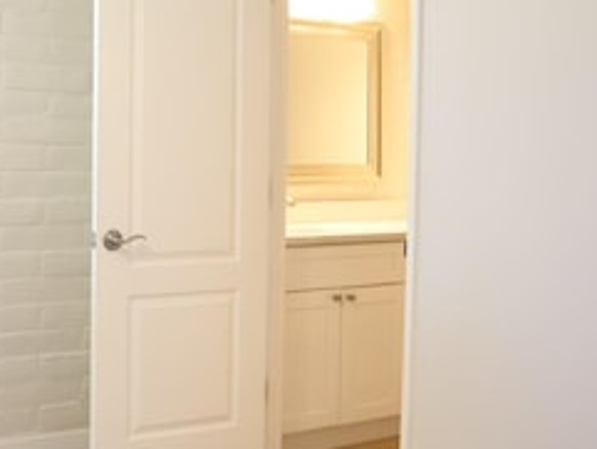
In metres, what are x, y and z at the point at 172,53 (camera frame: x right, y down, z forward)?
(-0.45, -0.61, 3.75)

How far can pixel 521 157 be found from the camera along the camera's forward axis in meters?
3.18

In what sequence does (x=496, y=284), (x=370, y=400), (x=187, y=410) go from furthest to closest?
(x=370, y=400), (x=187, y=410), (x=496, y=284)

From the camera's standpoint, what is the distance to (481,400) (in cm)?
332

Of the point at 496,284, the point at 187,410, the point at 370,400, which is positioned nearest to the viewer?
the point at 496,284

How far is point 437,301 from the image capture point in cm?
343

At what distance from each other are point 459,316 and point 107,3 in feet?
5.07

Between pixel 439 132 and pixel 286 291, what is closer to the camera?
pixel 439 132

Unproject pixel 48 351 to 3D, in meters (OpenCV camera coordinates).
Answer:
(-1.04, 0.53, 4.38)

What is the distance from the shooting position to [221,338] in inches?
156

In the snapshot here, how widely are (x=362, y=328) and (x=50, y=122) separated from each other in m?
1.56

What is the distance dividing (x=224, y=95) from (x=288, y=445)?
1.48 meters

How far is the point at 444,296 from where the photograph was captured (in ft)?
11.2

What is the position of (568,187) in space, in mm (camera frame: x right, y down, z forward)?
(722, -104, 3067)

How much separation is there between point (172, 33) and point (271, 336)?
122 centimetres

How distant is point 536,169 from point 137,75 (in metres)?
1.37

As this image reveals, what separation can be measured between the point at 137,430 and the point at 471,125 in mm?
1539

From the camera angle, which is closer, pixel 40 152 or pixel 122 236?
pixel 122 236

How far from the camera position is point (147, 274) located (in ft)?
12.3

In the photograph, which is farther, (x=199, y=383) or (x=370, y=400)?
(x=370, y=400)

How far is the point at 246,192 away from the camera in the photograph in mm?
3980

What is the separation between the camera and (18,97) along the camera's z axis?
4.23m

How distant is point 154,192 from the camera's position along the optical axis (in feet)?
12.3
